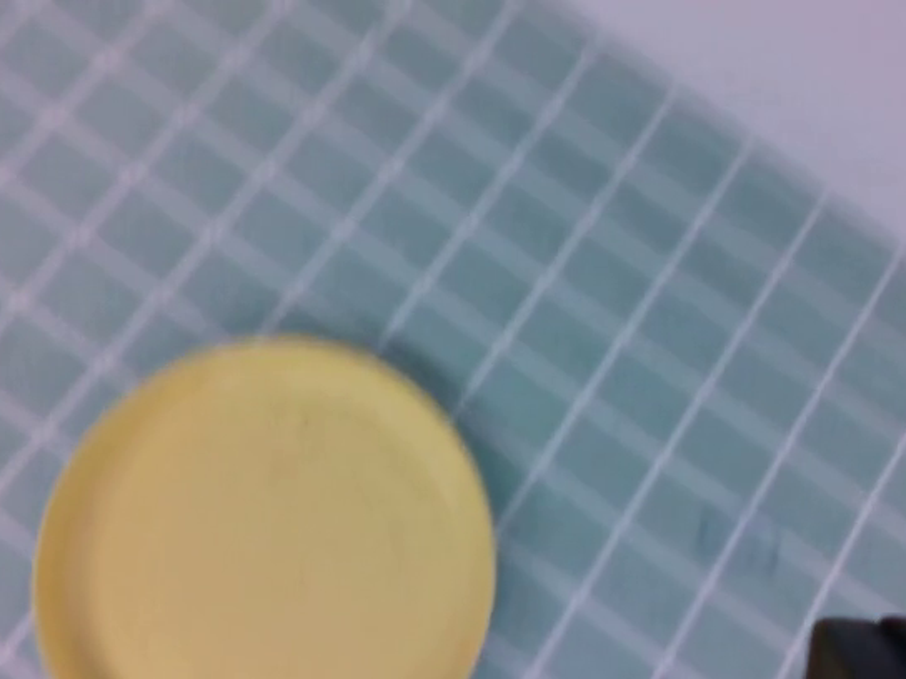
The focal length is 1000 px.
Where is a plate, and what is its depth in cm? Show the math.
Position in the image: (263, 563)
Edge pixels: (34, 567), (493, 567)
Size in the image = 493 − 34 = 459 px
Physical size ≈ 19.5 cm
Depth = focal length × physical size / size in the image = 1000 × 19.5 / 459 = 42.5 cm
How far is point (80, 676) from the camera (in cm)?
41.8
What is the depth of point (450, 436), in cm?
46.2
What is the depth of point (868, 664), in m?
0.099
